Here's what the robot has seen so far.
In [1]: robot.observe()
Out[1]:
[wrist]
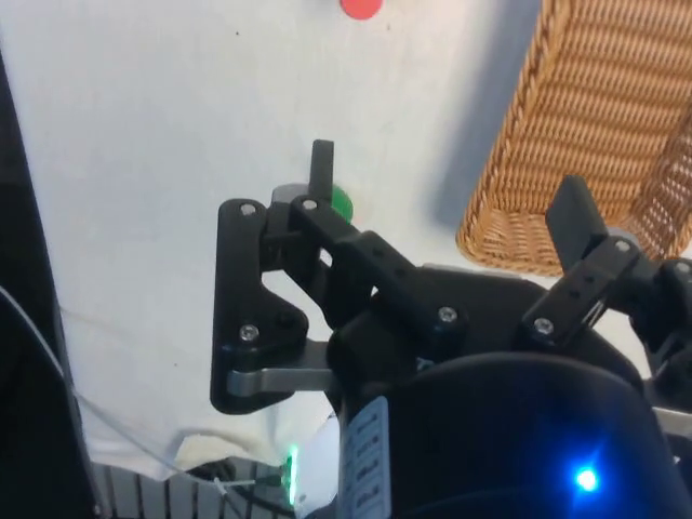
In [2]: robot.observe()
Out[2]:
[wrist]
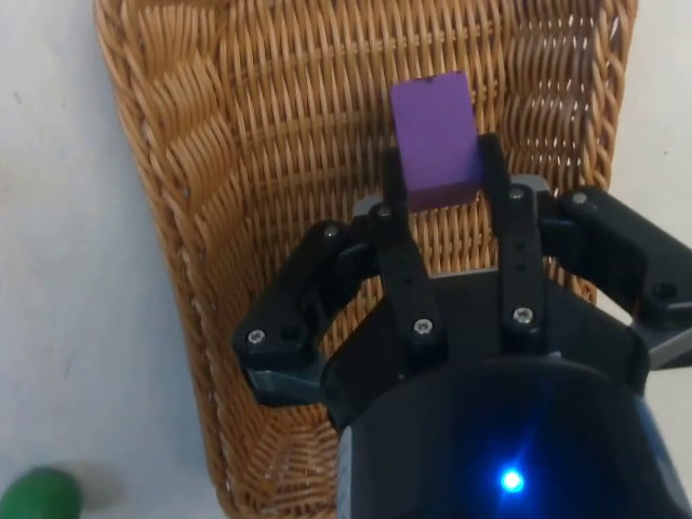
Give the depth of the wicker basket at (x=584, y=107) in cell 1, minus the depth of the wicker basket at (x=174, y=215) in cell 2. 26.4 centimetres
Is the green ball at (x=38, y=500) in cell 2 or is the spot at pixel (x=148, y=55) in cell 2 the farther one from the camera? the green ball at (x=38, y=500) in cell 2
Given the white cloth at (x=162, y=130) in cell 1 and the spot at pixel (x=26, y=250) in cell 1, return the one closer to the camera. the white cloth at (x=162, y=130) in cell 1
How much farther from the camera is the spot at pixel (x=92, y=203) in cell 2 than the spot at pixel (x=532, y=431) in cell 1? 21.4 centimetres
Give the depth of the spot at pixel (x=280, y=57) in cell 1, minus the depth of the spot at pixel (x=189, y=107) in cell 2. 24.4 centimetres
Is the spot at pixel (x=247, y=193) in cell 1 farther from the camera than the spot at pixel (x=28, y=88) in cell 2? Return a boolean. true
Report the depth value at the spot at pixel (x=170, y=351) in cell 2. 36.8 centimetres
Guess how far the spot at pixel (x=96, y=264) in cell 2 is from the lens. 33.6 centimetres
